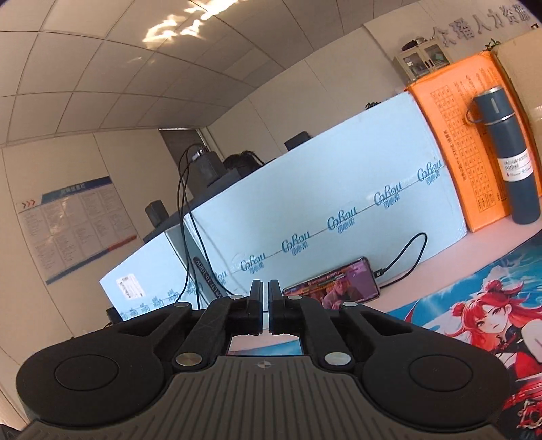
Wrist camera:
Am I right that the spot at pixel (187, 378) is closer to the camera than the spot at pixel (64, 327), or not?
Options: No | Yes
Yes

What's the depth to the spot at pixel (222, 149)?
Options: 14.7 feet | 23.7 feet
14.7 feet

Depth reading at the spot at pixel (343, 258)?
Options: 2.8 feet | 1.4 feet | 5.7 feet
1.4 feet

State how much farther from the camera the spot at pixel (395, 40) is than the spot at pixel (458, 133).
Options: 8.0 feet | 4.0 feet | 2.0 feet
8.0 feet

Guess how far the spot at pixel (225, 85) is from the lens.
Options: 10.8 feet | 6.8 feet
10.8 feet

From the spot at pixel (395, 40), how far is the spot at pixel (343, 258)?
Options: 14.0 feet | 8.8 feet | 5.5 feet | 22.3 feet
14.0 feet

